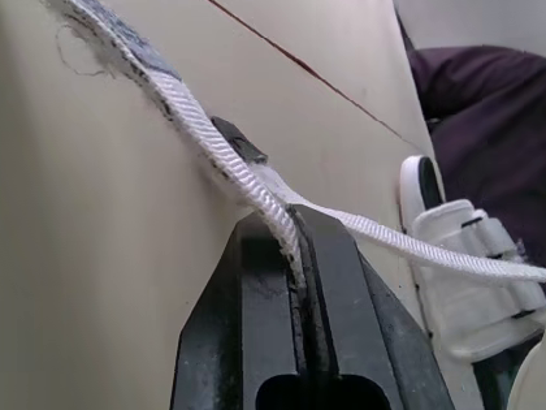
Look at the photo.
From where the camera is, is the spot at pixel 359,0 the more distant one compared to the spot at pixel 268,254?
Yep

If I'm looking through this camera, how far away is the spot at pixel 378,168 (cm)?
39.0

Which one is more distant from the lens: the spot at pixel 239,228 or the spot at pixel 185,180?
spot at pixel 185,180

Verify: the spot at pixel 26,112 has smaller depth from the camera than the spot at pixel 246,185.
Nope

